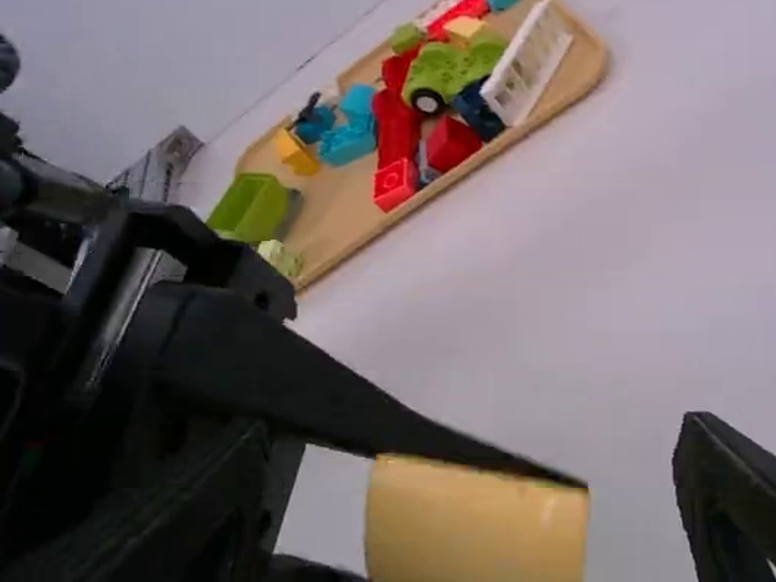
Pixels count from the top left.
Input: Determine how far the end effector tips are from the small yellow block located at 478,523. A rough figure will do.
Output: Distance is 13 millimeters.
